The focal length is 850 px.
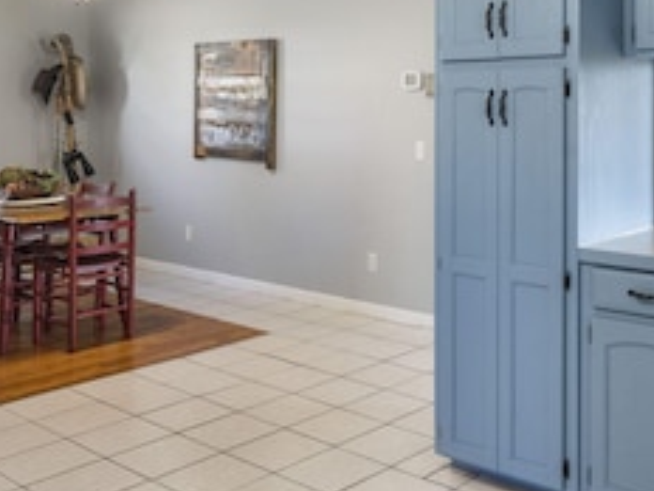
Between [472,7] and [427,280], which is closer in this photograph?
[472,7]

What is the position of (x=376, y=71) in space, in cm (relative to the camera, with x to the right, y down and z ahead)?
(33, -114, 553)

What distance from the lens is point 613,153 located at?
2913mm

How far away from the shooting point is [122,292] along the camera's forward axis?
18.8ft

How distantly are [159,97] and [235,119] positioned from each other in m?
1.04

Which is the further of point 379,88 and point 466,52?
point 379,88

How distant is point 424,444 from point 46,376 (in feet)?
7.07

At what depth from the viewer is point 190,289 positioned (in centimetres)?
686

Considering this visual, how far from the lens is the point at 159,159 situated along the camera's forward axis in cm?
740

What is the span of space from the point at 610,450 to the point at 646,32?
4.65 ft

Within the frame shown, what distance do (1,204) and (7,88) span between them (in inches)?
93.8

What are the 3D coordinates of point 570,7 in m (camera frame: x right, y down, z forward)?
(0.82, -0.80, 2.70)

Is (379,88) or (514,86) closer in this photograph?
(514,86)

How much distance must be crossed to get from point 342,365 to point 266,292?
1862 mm

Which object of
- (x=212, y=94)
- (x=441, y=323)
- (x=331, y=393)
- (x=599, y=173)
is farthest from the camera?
(x=212, y=94)

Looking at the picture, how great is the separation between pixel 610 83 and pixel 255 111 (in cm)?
389

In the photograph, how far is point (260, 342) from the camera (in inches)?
209

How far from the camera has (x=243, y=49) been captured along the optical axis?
6.42 metres

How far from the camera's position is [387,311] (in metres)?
5.73

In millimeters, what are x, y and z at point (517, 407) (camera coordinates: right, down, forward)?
(693, 572, 3105)

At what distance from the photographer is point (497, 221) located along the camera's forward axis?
3060mm

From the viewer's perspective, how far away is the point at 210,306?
6293mm

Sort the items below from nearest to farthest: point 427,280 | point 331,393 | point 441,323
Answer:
point 441,323, point 331,393, point 427,280
